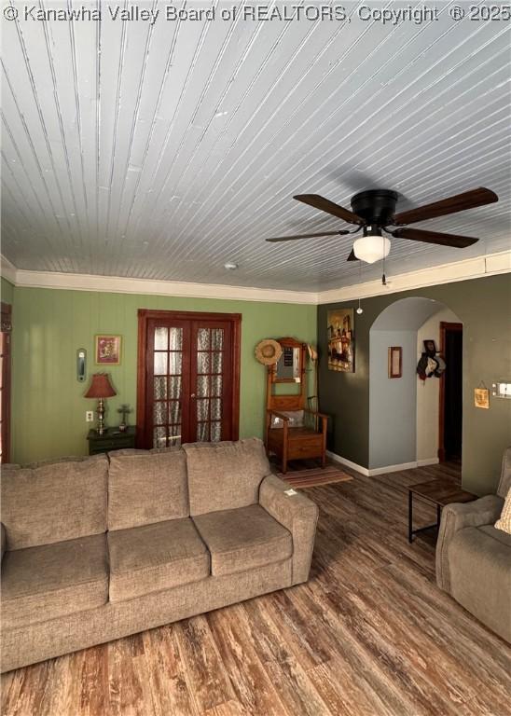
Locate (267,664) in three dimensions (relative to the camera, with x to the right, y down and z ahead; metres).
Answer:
(0.06, 1.61, 1.91)

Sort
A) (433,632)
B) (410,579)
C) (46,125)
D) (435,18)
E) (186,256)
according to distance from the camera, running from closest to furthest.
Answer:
1. (435,18)
2. (46,125)
3. (433,632)
4. (410,579)
5. (186,256)

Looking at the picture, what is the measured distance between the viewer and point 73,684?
69.5 inches

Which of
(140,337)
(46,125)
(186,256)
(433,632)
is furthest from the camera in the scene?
(140,337)

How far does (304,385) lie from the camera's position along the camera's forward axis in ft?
19.0

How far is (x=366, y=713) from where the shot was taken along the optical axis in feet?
5.41

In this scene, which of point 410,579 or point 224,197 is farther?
point 410,579

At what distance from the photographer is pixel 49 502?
2.31 metres

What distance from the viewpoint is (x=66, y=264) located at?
4.00 metres

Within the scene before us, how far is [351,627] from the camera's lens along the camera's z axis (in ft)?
7.14

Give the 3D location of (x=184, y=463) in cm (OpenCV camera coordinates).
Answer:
(-53, 79, 272)

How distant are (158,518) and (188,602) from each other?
568 millimetres

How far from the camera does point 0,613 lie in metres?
1.77

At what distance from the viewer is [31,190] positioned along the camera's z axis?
2145 millimetres

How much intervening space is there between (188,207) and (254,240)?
78 centimetres

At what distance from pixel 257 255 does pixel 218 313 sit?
1.89 metres

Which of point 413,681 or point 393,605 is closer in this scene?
point 413,681

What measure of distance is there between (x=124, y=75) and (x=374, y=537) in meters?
3.59

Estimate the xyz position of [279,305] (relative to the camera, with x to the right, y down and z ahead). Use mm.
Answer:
(368, -816, 5633)

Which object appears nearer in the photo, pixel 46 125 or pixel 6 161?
pixel 46 125

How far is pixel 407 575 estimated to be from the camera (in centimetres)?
269

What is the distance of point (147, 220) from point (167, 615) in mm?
2571

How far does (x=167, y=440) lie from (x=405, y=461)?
3.38 meters
